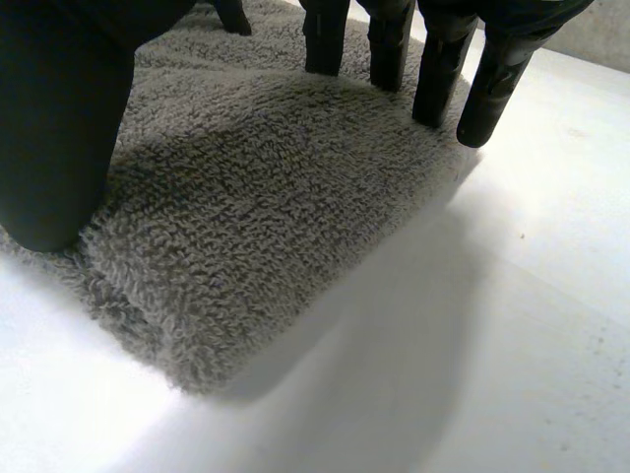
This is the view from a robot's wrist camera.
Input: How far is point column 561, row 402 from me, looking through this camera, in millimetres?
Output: 117 millimetres
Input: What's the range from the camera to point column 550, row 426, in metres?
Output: 0.111 metres
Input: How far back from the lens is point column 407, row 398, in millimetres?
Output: 114 millimetres
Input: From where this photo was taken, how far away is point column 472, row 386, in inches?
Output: 4.7 inches
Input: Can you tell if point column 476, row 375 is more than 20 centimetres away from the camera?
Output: No
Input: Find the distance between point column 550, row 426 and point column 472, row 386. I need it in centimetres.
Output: 2.3 centimetres
